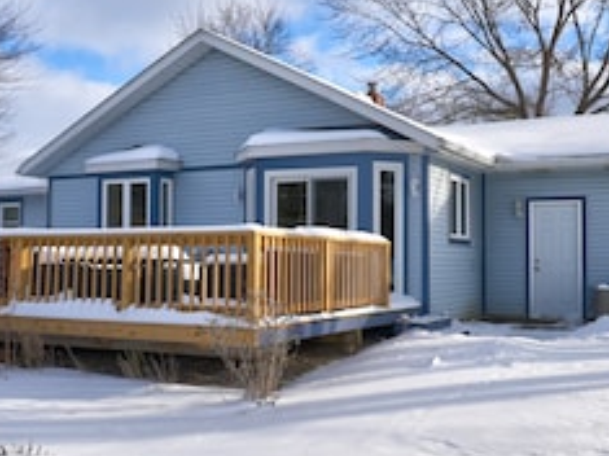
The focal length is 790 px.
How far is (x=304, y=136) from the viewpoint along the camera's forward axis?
11917 millimetres

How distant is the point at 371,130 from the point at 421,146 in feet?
2.97

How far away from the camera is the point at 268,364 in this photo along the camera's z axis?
680 centimetres

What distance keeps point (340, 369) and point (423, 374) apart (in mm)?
1265

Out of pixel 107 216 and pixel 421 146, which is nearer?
pixel 421 146

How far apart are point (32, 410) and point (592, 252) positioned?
9.44 metres

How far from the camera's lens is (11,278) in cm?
895

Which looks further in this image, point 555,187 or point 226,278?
point 555,187

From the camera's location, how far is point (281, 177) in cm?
1220

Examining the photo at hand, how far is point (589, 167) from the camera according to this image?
12.6 metres

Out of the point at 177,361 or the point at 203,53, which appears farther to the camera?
the point at 203,53

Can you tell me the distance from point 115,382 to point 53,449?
282 cm

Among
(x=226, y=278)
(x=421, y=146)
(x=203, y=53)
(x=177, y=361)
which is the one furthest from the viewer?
(x=203, y=53)

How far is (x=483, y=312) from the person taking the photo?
13419 millimetres

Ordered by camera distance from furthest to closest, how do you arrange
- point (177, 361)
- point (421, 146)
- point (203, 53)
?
point (203, 53)
point (421, 146)
point (177, 361)

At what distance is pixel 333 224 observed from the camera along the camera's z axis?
1192 cm

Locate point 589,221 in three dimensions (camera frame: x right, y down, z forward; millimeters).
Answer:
(4724, -111, 12820)

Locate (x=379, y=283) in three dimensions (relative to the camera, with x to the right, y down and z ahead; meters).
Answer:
(0.99, 0.72, 10.21)

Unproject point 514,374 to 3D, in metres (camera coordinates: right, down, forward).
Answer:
(1.87, 1.30, 6.93)

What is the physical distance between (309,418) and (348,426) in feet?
1.52

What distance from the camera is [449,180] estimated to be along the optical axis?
40.8 ft

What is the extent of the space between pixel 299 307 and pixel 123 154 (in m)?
7.18

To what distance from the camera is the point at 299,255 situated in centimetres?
818
